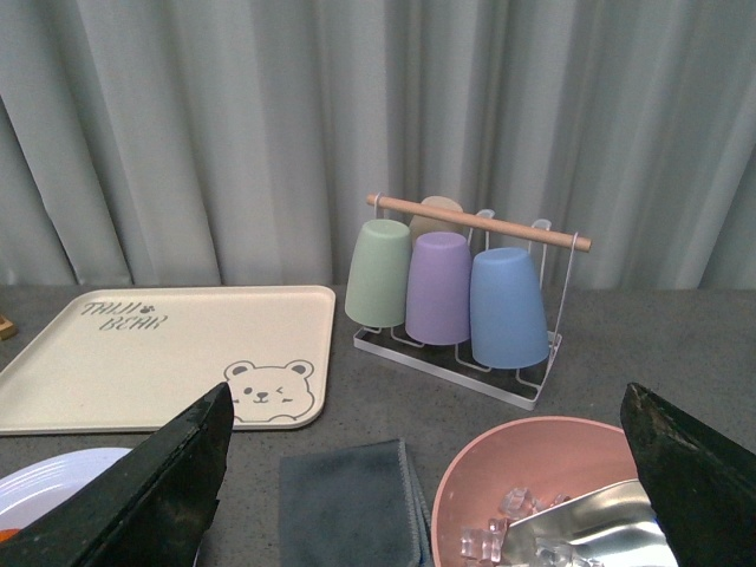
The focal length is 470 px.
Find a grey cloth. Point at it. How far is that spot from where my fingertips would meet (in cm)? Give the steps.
Where the fingertips would meet: at (415, 394), depth ≈ 10.0 cm
Grey cloth: at (352, 502), depth ≈ 39.9 cm
Forward = object depth - fingertip depth = 39.9 - 10.0 = 29.9 cm
Right of the fingertips ≈ -3.0 cm
Down from the fingertips ≈ 16.0 cm
Distance = sqrt(forward^2 + right^2 + down^2) = sqrt(29.9^2 + (-3.0)^2 + 16.0^2) = 34.0 cm
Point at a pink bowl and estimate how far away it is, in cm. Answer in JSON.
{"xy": [552, 455], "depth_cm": 36.7}
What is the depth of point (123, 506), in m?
0.07
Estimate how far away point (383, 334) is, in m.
0.61
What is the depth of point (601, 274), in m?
0.73
